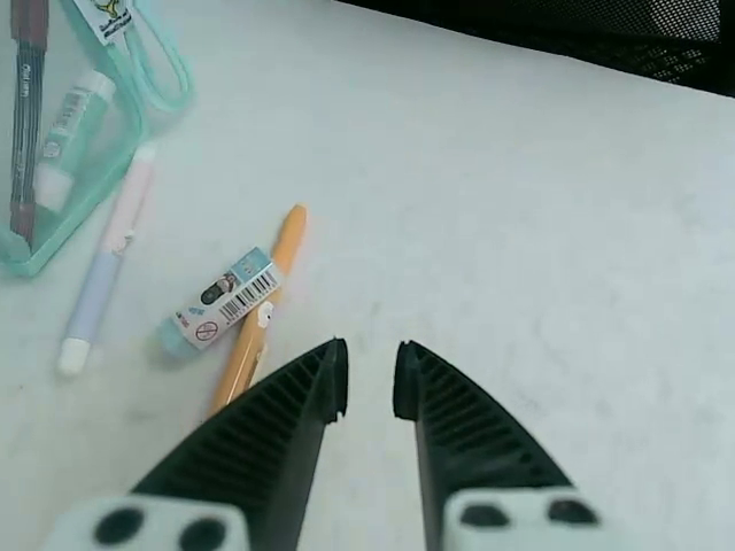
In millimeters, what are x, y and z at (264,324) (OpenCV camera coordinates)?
(-56, 24, 255)

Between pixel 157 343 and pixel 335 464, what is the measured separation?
4.11 inches

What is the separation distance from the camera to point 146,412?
0.758 feet

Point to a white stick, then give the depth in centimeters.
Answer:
[62,131], 28.9 centimeters

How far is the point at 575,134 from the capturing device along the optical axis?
344mm

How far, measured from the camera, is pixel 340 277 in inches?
10.83

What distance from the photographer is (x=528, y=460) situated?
0.300 feet

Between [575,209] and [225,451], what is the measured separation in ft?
0.883

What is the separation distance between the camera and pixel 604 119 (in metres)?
0.353

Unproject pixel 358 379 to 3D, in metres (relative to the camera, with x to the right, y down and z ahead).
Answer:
(-0.009, 0.049, 0.243)

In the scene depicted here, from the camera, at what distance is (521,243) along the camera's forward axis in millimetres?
293

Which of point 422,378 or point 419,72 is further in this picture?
point 419,72

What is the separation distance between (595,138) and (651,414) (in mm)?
188

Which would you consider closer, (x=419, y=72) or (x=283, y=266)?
(x=283, y=266)

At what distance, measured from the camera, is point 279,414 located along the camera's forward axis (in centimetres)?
10.5

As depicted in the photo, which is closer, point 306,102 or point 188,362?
point 188,362

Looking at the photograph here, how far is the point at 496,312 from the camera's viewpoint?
267 mm

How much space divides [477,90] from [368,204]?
0.132m

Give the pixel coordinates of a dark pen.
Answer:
[24,103]
